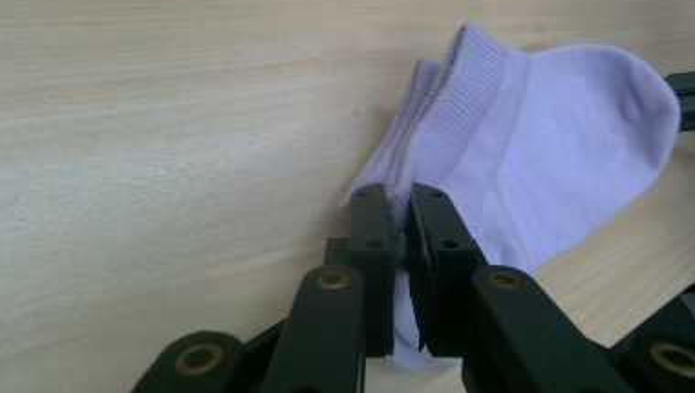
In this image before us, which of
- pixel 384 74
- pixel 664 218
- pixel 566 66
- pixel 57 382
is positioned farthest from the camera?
pixel 664 218

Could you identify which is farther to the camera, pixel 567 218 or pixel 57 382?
pixel 567 218

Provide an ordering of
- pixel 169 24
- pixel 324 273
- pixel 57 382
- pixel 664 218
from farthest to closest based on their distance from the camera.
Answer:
pixel 664 218 > pixel 169 24 > pixel 57 382 > pixel 324 273

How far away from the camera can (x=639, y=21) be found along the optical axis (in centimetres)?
24.1

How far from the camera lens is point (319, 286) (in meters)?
0.069

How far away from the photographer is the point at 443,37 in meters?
0.166

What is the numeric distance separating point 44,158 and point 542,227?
166mm

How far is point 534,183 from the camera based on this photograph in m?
0.159

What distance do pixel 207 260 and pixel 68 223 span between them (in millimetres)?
35

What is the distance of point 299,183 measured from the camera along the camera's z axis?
12.6cm

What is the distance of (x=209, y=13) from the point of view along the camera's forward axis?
0.126 metres

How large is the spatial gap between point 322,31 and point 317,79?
20mm

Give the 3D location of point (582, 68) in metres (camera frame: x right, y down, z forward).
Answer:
(0.107, -0.059, 0.176)

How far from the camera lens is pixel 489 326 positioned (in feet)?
0.202

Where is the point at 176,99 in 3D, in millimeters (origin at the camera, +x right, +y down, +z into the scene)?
(-50, -28, 116)

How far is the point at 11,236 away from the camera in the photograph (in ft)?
0.312

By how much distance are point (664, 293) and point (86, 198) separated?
250 millimetres

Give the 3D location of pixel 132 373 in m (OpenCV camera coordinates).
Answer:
(-0.053, 0.044, 0.100)

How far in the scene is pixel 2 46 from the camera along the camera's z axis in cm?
10.2

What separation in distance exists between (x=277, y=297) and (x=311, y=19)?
0.096 metres

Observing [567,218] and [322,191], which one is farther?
[567,218]

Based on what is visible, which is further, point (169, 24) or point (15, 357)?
point (169, 24)

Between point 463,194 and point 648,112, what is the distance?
0.121 meters
